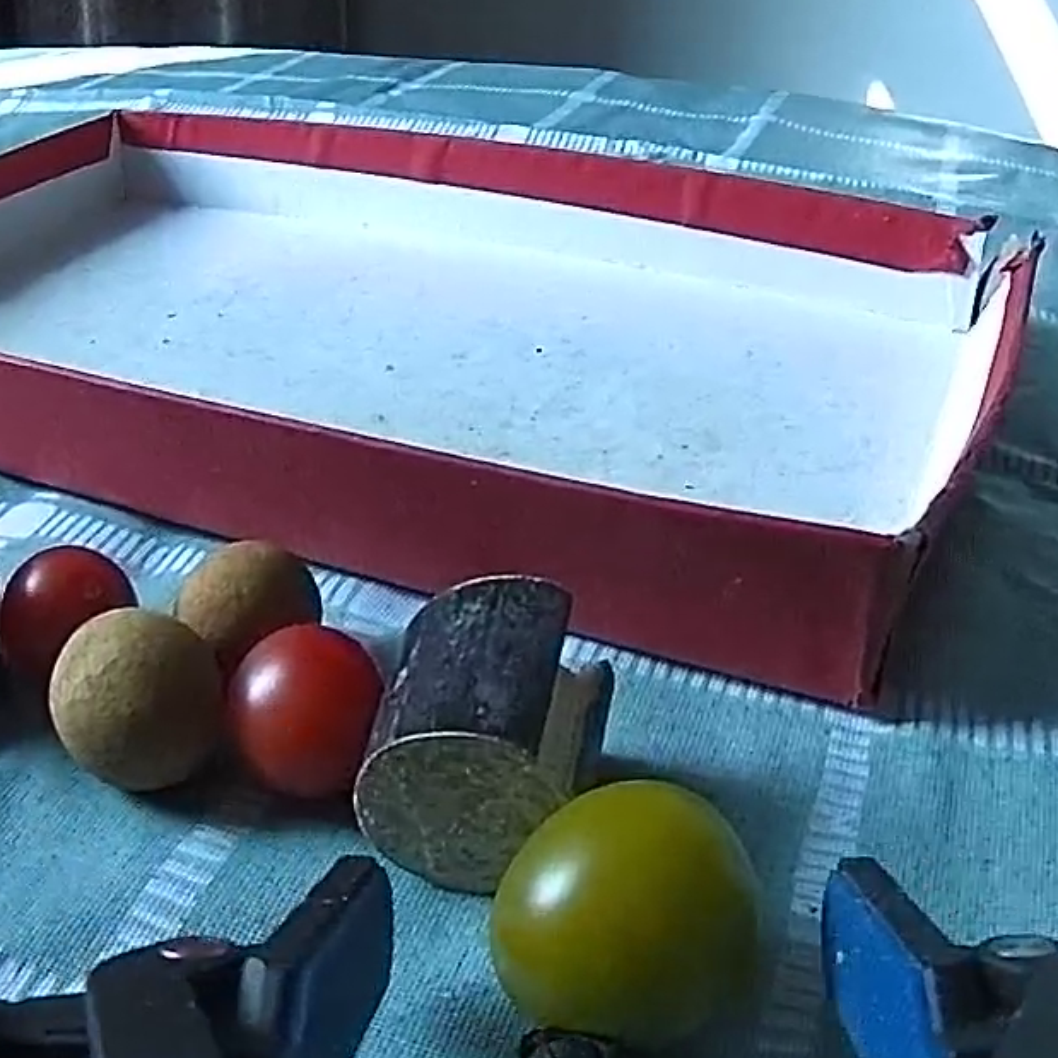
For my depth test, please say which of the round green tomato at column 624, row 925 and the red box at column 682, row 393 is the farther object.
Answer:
The red box.
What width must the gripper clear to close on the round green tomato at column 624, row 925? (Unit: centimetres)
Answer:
3.3 cm.
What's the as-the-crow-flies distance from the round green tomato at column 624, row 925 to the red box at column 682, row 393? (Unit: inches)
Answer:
7.7 in.
